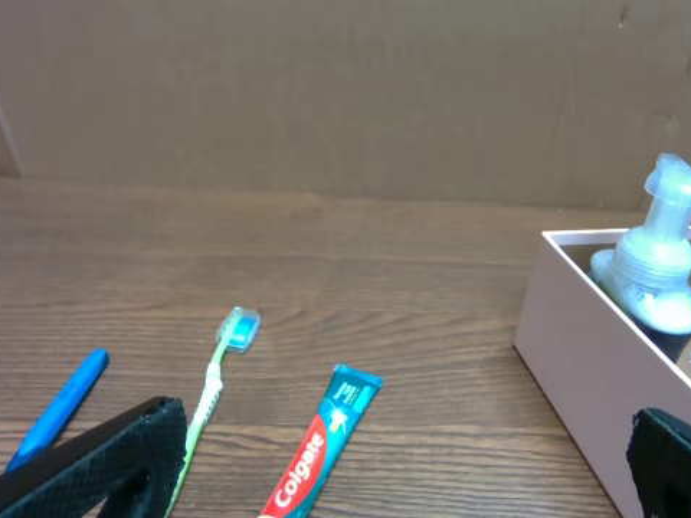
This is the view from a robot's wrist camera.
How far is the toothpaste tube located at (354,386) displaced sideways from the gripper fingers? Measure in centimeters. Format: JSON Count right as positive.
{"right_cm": -3.4}

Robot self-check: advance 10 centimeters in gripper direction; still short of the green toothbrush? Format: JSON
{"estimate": true}

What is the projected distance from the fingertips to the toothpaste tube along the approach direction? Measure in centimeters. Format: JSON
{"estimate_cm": 17.4}

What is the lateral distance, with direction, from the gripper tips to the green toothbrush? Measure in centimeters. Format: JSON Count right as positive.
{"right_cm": -12.7}

